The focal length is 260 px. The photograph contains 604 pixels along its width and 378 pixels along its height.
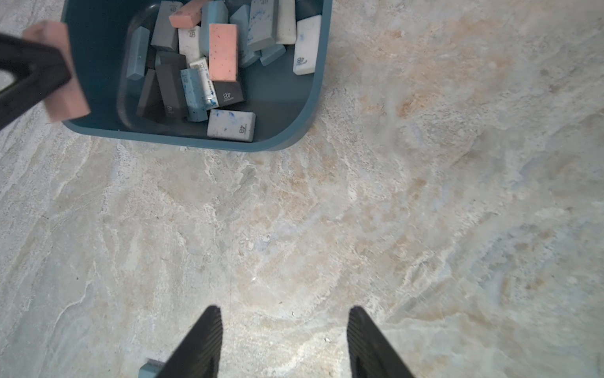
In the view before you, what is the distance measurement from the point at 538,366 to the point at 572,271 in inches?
2.61

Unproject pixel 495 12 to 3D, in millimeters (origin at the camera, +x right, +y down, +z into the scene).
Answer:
(155, -133, 214)

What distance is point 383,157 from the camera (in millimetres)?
227

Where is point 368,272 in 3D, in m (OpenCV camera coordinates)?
(0.054, 0.063, 0.227)

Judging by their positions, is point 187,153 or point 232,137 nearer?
point 232,137

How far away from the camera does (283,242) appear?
0.790 feet

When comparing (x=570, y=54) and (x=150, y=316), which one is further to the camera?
(x=150, y=316)

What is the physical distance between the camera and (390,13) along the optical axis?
9.02 inches

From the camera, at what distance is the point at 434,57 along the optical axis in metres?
0.222

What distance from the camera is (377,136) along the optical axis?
9.00 inches

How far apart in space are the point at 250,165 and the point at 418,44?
0.580 ft

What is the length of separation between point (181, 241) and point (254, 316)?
0.097m

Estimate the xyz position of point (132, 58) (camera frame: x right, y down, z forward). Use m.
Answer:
(-0.168, -0.120, 0.246)

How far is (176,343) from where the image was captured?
256mm

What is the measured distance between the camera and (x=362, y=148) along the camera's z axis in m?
0.230

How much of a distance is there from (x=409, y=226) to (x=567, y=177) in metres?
0.112

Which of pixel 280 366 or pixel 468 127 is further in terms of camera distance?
pixel 280 366

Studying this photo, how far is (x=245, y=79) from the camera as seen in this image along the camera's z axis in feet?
0.819

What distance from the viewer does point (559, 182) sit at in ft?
0.669

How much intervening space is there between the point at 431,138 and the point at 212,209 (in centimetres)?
20.4

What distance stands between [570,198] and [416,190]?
0.101 m
